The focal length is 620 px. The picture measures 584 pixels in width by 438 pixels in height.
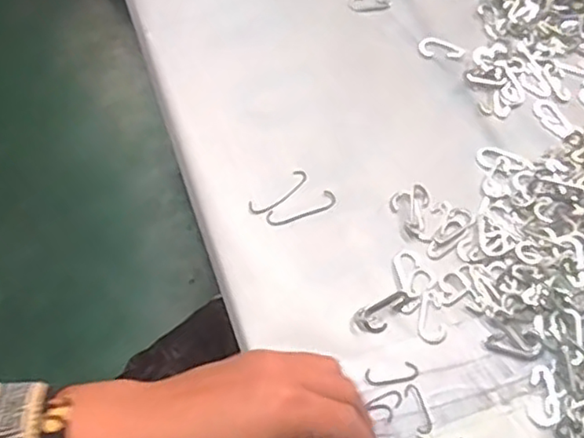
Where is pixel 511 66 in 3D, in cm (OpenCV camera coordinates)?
(18.4, -12.8, 52.4)

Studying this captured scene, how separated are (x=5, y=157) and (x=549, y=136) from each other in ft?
4.258

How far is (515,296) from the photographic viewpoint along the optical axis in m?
0.427

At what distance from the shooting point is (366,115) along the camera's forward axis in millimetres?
511

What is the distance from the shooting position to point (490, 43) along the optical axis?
0.541 metres

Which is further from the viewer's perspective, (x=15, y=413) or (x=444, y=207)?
(x=444, y=207)

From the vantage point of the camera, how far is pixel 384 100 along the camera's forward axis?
0.516 metres

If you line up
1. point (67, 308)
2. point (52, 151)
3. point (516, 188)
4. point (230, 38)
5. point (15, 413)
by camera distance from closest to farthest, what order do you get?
point (15, 413) < point (516, 188) < point (230, 38) < point (67, 308) < point (52, 151)

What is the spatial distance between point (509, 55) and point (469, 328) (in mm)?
249

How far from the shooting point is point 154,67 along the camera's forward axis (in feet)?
1.750

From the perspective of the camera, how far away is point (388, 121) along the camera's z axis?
50.7cm

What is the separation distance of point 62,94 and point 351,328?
1349 mm

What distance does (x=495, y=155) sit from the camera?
48.3 cm

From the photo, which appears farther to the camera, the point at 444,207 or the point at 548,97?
the point at 548,97

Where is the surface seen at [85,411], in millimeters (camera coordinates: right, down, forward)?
(-102, 95, 302)

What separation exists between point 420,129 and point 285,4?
7.18 inches

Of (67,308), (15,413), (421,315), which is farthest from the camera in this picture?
(67,308)

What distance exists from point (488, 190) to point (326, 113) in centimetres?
14.3

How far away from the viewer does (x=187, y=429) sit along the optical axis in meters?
0.293

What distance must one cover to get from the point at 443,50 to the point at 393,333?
0.256m

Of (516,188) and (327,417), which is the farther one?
(516,188)

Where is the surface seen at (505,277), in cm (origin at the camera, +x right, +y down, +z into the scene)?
(14.8, 4.0, 43.5)

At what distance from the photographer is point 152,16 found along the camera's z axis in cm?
55.2
